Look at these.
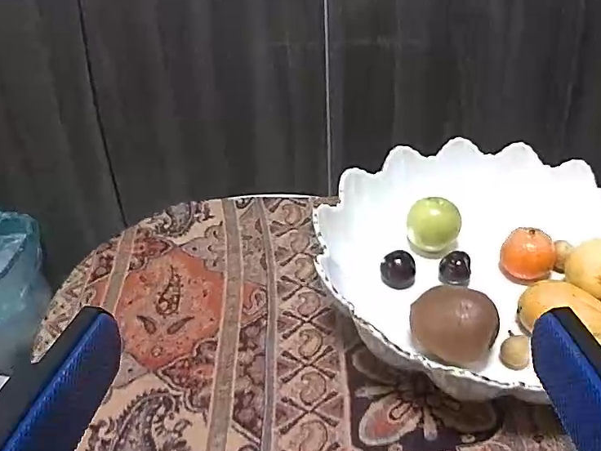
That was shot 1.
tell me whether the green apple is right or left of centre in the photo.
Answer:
right
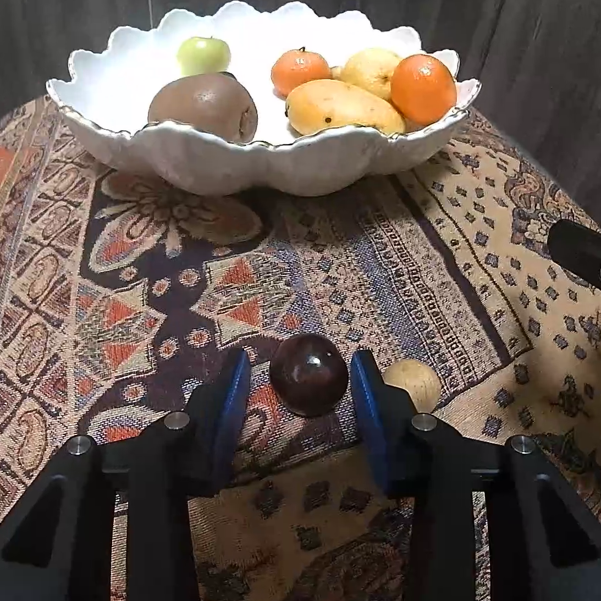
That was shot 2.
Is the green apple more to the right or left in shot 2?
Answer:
left
